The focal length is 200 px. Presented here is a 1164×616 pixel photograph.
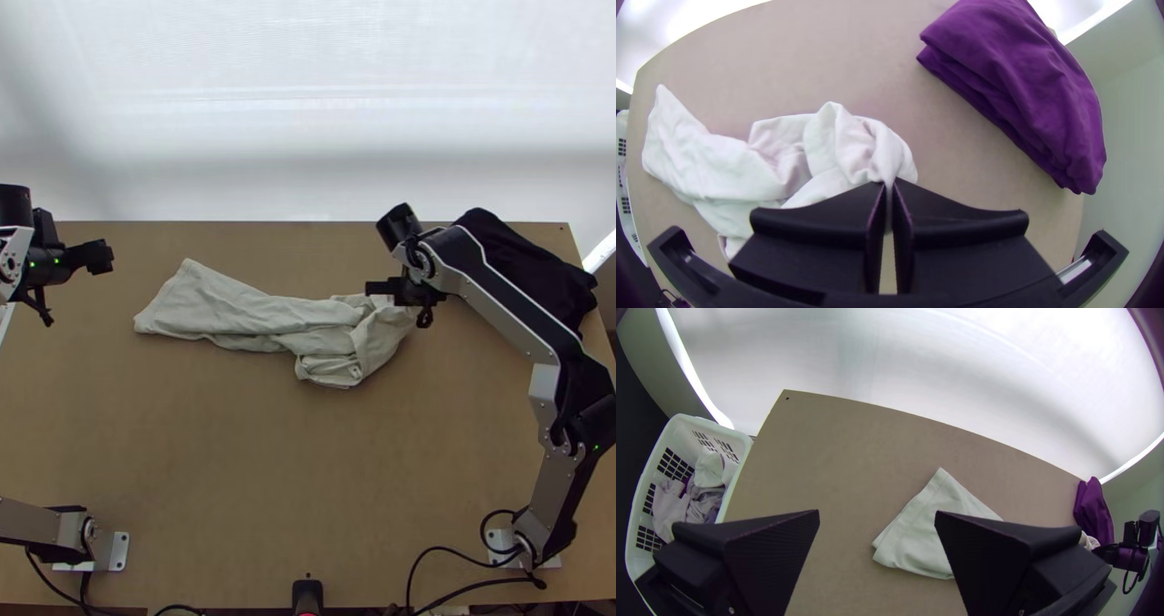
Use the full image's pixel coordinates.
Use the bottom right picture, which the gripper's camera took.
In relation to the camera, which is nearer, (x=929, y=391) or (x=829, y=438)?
(x=829, y=438)

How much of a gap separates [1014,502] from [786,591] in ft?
1.44

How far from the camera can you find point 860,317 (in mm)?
269

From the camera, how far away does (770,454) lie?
32.4 centimetres

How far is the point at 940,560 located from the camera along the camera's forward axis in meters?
0.26

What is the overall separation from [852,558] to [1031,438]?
567mm

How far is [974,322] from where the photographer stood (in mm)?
234

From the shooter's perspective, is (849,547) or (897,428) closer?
(849,547)

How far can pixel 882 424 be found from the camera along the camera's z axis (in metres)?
0.38

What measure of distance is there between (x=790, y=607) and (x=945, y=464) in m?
0.37

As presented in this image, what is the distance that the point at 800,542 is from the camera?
0.269 ft

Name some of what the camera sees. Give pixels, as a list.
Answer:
- white basket [642, 507]

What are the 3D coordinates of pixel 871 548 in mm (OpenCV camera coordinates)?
(-7, 126, 282)

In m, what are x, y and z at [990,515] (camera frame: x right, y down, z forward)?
(0.218, 0.095, 0.323)

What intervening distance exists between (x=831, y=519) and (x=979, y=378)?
15.37 inches

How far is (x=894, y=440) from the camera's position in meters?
0.37

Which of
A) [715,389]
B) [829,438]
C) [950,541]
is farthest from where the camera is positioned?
[715,389]

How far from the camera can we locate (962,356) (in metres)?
0.30
